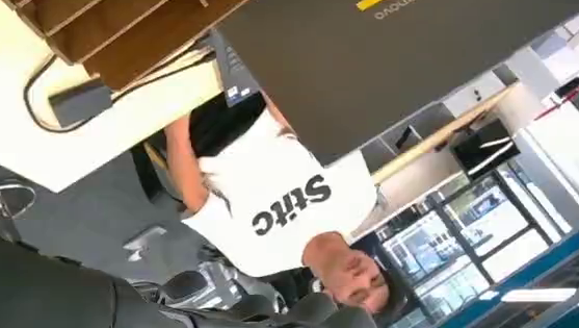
Operator: Tell me how far into the scene point [216, 217] sits, measured from the camera. Give it in centimetres.
Robot: 103.0 cm
Operator: Distance from point [238, 237] to point [217, 187]? Give it in centimetres.
Robot: 13.3 cm
Operator: How far does the camera sit from point [285, 174]? Give it in centimetres.
Robot: 106.9 cm
Operator: I need to know: is point [217, 187] over 50 cm from the camera? Write 1 for yes and 0 for no.
Robot: 1
Operator: How far does the camera sit from point [238, 237]? Give it in centimetres.
Robot: 106.3 cm
